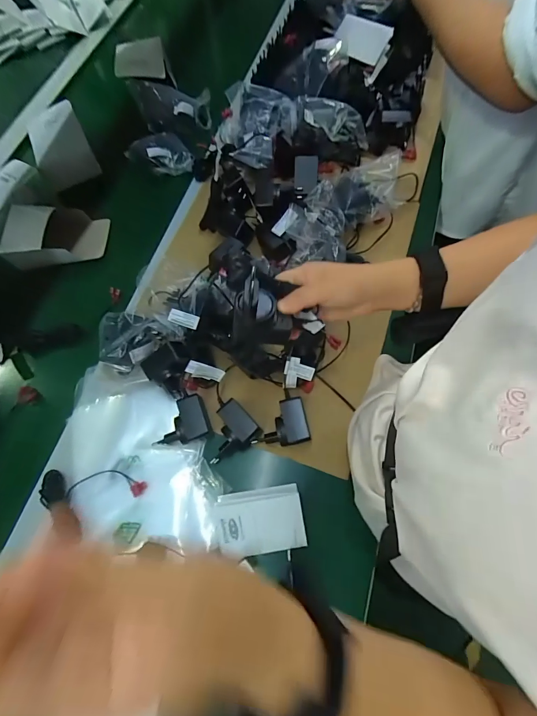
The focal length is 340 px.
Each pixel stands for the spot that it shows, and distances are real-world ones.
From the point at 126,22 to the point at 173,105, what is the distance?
59.8 cm

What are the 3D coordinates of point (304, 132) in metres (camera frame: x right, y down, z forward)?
(0.062, -0.394, 0.598)

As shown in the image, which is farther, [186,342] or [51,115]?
[51,115]

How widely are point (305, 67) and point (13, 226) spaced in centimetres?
58.2

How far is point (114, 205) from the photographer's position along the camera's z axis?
28.69 inches

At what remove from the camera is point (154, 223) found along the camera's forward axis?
76.7 cm

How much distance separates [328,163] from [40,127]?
569 millimetres

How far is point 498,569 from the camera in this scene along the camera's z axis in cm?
16.8

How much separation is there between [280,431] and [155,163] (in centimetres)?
55.8

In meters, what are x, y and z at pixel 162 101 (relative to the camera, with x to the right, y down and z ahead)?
(-0.206, -0.497, 0.665)

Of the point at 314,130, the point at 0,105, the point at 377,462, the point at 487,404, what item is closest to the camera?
the point at 487,404

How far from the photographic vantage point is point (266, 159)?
601 mm

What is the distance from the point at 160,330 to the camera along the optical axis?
0.495 metres

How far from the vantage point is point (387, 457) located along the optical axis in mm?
335

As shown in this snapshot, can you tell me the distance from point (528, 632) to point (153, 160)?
776 millimetres

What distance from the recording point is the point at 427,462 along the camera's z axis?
0.246 metres

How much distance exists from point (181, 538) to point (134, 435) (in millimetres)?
148

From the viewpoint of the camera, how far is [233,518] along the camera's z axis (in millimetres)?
412

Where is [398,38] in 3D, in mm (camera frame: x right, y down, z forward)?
(253, -623, 669)

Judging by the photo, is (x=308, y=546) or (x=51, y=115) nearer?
(x=308, y=546)

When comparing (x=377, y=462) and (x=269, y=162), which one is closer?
(x=377, y=462)

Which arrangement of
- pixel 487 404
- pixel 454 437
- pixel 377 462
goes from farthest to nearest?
pixel 377 462
pixel 454 437
pixel 487 404

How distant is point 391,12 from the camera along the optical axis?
68.1 cm
